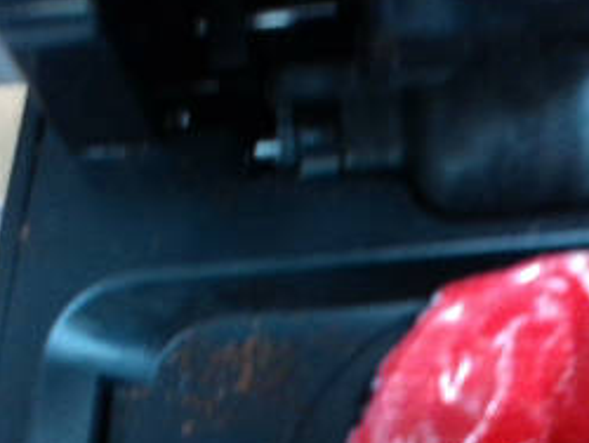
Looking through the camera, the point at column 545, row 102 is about 0.076 m away.
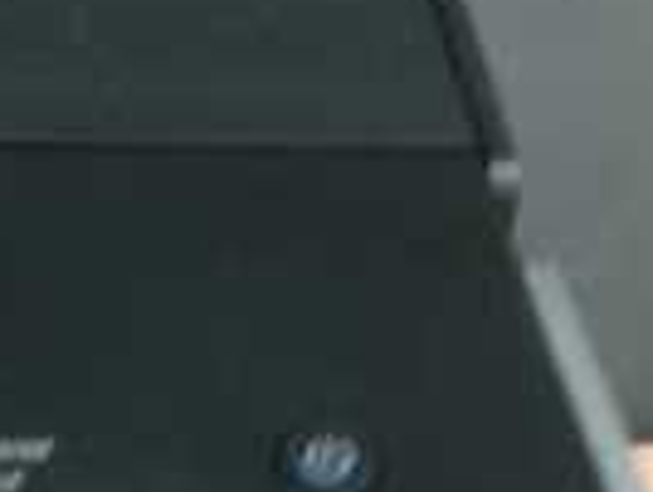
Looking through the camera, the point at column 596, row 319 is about 0.597 m away.
